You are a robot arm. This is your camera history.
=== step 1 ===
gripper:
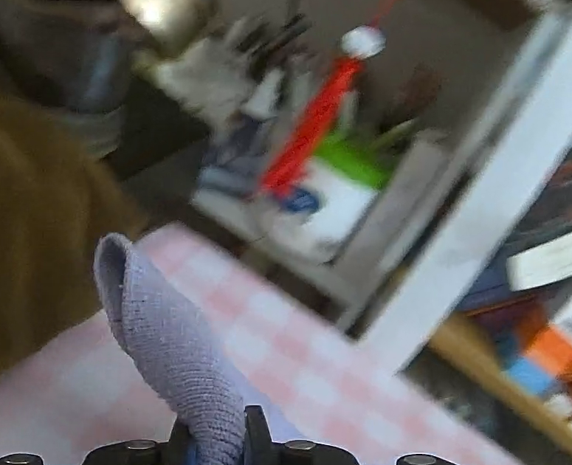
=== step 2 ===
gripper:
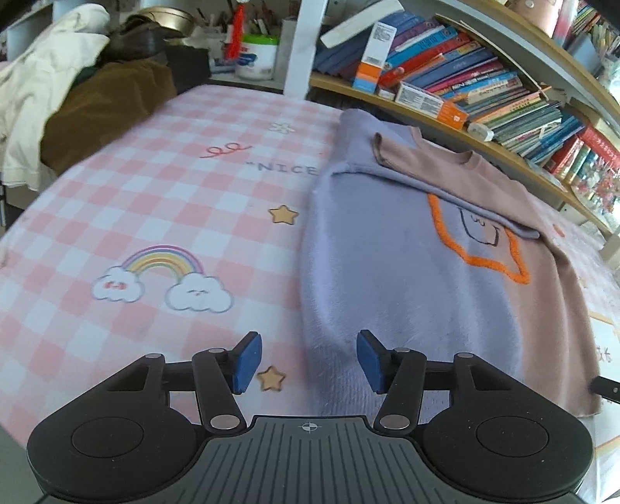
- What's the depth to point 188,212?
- about 22.6 centimetres
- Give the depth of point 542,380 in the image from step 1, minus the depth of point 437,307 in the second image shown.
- 20.7 centimetres
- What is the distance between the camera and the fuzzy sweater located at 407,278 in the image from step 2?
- about 21.6 centimetres
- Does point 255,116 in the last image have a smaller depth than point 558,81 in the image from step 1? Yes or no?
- no
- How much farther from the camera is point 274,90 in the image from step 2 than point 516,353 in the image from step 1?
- 11.2 centimetres
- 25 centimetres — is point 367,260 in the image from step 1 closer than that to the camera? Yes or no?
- no
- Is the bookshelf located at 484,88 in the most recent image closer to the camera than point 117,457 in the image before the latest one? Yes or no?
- no
